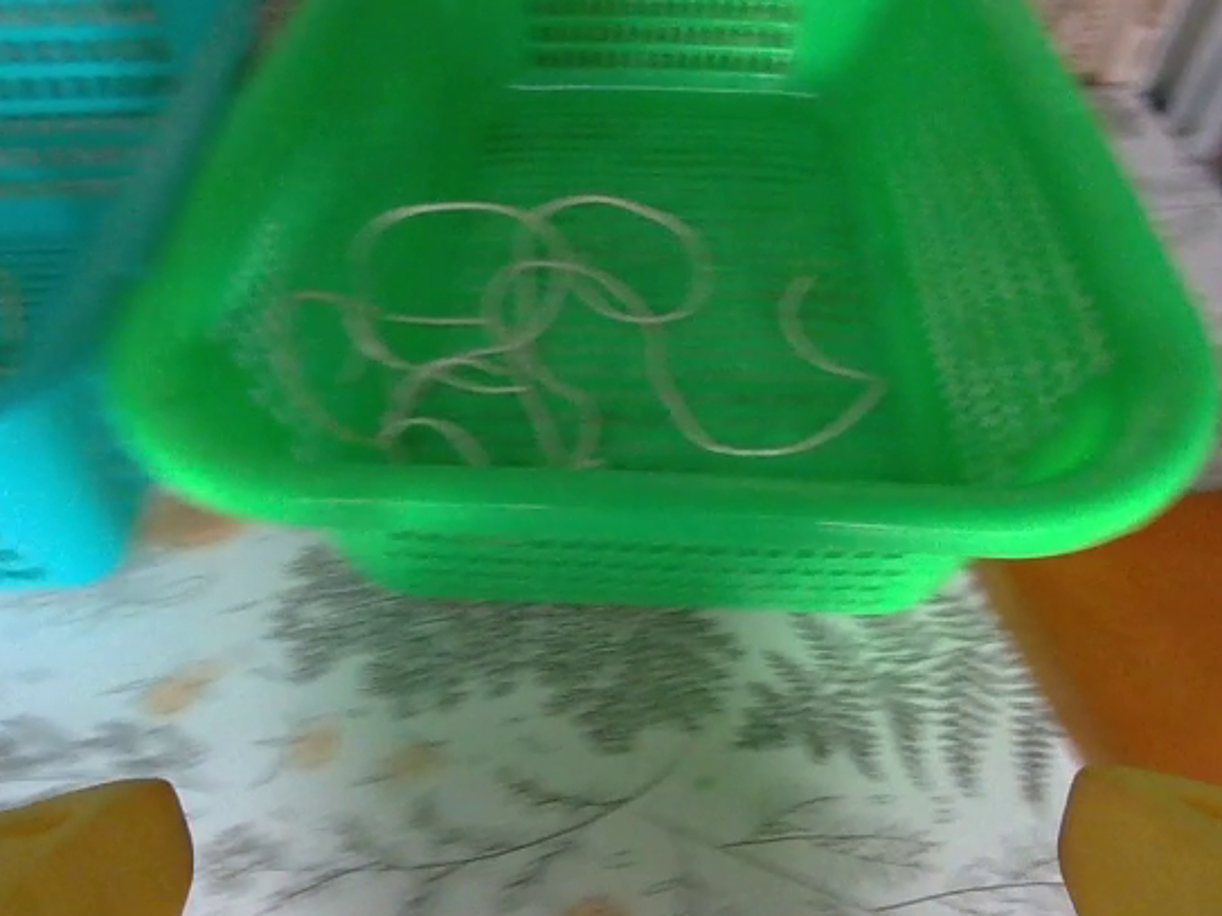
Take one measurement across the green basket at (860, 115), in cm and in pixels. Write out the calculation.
Physical span ≈ 25.8 cm
Edge pixels: (149, 279), (1178, 279)
Apparent span = 1178 - 149 = 1029 px
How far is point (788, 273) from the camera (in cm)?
36.8
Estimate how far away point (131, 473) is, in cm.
25.6
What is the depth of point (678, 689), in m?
0.257
